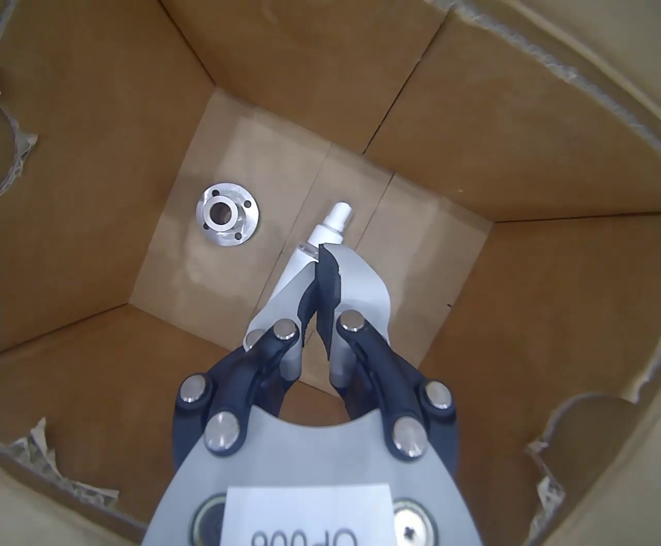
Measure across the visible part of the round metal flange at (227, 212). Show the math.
Real size ≈ 5.6 cm
Edge pixels: (227, 182), (227, 245)
Size in pixels = 245 − 182 = 63 px
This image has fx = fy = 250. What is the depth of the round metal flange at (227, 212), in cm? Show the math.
Depth = focal length × real size / size in pixels = 250 × 5.6 / 63 = 22.2 cm
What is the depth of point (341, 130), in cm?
19.2
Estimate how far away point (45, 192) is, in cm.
12.0
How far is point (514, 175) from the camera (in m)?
0.144
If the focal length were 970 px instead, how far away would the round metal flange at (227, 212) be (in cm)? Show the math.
Depth = focal length × real size / size in pixels = 970 × 5.6 / 63 = 86.2 cm
